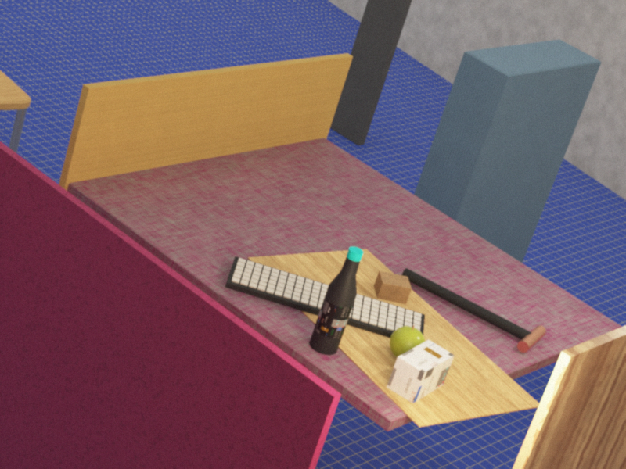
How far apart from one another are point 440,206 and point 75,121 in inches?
61.80

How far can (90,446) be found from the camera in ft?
10.820

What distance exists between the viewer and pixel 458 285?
369.8cm

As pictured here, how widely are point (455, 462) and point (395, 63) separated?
3.267 metres

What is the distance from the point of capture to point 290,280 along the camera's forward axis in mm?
3438

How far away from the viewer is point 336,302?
125.38 inches

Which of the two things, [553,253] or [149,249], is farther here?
[553,253]

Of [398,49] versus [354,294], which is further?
[398,49]

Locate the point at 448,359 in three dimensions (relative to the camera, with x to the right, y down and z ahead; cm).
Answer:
(27.3, 25.3, 321.3)

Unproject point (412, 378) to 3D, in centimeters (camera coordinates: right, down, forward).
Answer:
(19.7, 28.5, 314.7)

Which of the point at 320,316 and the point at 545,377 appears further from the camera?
the point at 545,377

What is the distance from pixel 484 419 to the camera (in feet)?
15.785

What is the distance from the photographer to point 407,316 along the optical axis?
3443 millimetres

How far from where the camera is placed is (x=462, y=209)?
4766mm

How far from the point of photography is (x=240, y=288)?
335.6 cm

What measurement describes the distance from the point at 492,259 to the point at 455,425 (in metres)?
0.987

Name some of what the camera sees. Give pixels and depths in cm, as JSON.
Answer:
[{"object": "hammer", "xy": [479, 311], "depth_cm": 356.2}, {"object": "box", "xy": [392, 287], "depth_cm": 350.7}]

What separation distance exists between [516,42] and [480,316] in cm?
377.1
